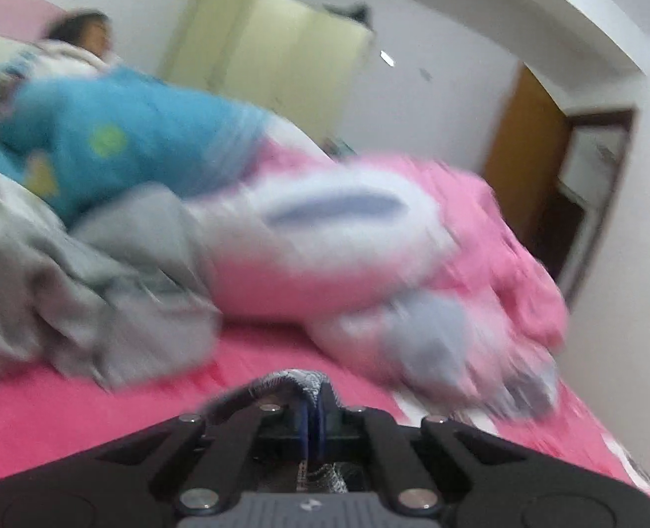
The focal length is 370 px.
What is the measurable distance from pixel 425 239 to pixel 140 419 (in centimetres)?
46.5

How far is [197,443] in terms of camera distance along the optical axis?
0.259ft

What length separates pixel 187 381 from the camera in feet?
1.24

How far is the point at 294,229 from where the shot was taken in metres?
0.45

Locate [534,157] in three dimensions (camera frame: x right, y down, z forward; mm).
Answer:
(1457, -777, 2219)

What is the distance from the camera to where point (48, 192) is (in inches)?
16.94

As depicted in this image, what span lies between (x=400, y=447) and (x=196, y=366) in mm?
379

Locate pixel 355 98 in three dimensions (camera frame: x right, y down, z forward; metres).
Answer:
(0.199, -1.068, 2.214)

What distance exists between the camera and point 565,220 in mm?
2305

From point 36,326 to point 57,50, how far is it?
2.994ft

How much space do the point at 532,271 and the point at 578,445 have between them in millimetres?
496

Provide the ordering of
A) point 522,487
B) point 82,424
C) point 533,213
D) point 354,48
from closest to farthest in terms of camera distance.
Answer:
point 522,487, point 82,424, point 354,48, point 533,213

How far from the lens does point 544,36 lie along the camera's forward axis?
206.2 centimetres

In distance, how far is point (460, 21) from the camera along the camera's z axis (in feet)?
6.85

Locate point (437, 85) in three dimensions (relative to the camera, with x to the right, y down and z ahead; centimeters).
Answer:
(76.3, -121.8, 222.0)

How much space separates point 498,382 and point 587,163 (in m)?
2.61

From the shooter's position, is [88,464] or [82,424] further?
[82,424]

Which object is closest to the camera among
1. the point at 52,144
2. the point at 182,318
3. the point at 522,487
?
the point at 522,487

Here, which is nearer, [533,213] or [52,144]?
[52,144]

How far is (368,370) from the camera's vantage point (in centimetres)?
52.3

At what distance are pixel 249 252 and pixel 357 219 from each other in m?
0.16

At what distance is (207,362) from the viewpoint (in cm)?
42.4

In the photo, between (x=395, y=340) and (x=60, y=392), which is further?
(x=395, y=340)
